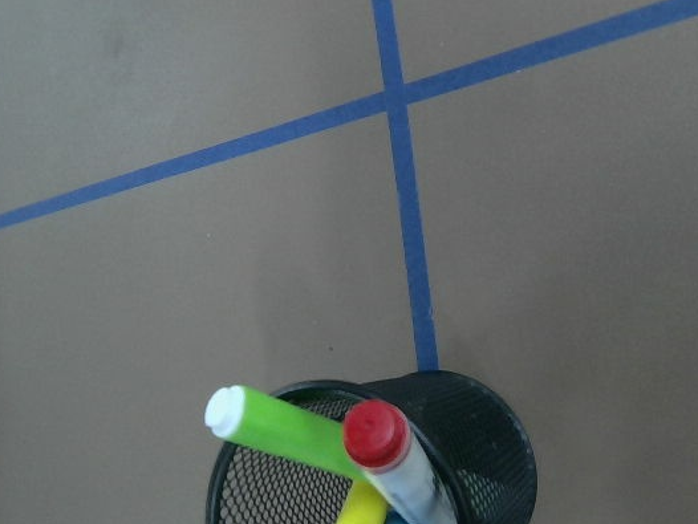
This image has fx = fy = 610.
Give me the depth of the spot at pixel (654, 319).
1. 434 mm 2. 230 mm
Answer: 2.
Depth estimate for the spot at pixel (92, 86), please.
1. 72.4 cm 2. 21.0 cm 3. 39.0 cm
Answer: 3.
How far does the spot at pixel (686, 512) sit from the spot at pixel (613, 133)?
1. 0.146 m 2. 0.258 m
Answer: 1.
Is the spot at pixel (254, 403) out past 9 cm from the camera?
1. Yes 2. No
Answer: 1.
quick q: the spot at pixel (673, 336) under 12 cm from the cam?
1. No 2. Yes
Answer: 1.
